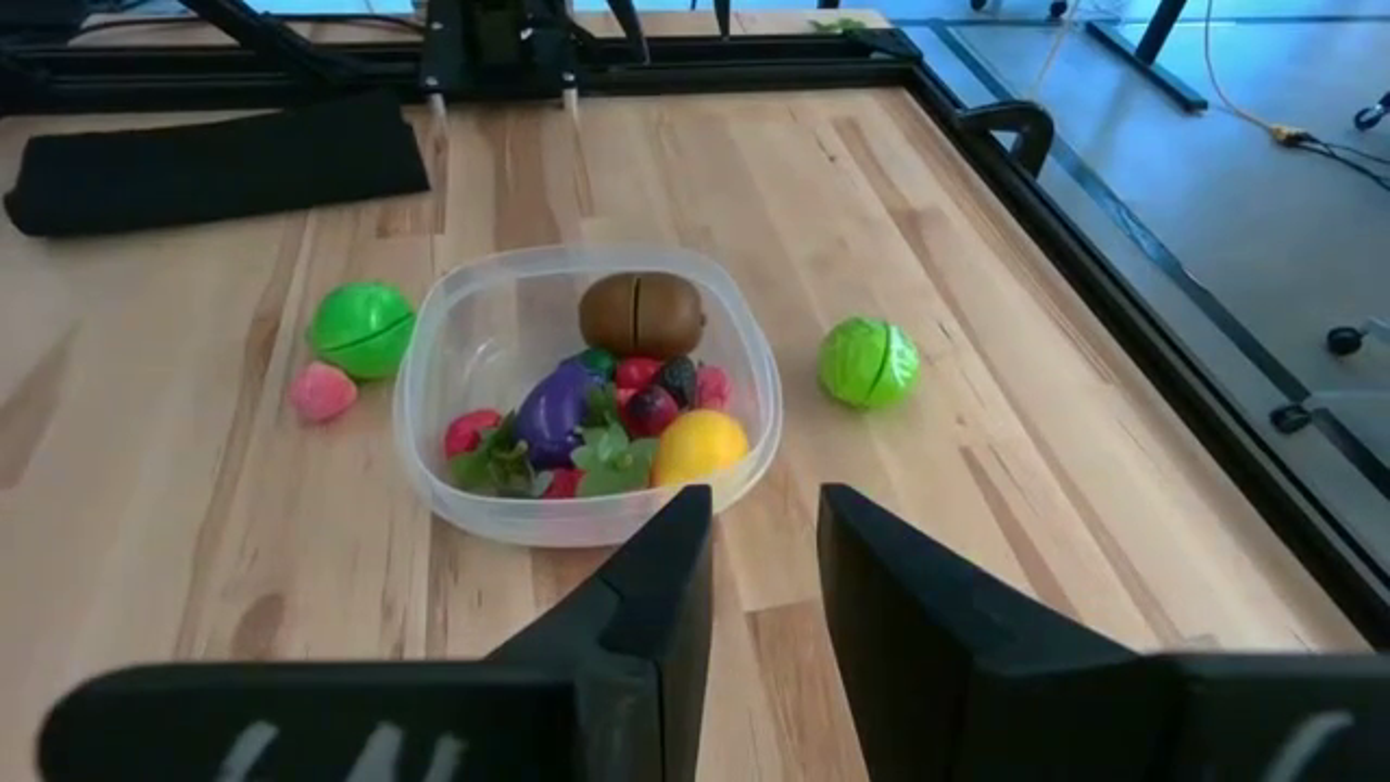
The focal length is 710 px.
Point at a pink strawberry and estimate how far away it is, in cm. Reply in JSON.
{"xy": [465, 431], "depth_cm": 31.4}
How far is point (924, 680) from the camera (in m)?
0.067
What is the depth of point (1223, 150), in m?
2.739
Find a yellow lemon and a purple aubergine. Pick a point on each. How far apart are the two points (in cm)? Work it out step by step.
Yellow lemon: pixel (702, 446), depth: about 30.5 cm
Purple aubergine: pixel (557, 400), depth: about 32.0 cm
Offset across the image: about 6.9 cm
Depth offset = 32.0 - 30.5 = 1.5 cm
Straight-line distance = sqrt(offset across the image^2 + depth offset^2) = sqrt(6.9^2 + 1.5^2) = 7.1 cm
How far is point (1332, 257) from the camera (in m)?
2.295
